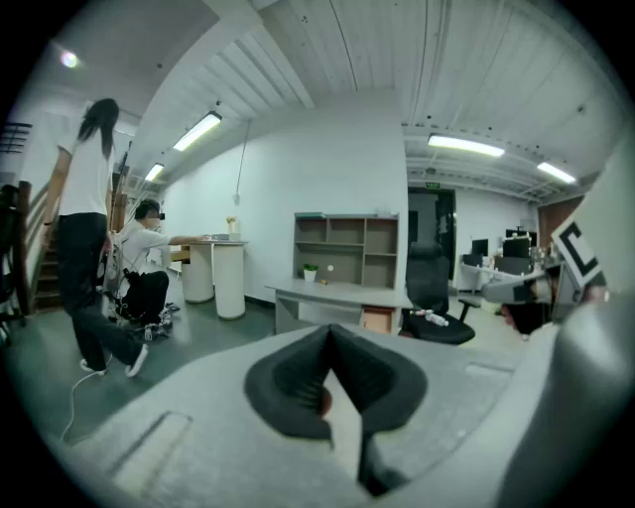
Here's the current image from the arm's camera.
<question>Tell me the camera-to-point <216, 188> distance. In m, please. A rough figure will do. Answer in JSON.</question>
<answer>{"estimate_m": 1.9}</answer>
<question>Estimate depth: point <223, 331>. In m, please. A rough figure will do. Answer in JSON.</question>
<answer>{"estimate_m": 1.1}</answer>
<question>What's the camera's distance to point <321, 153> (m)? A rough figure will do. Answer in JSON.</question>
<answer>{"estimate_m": 1.4}</answer>
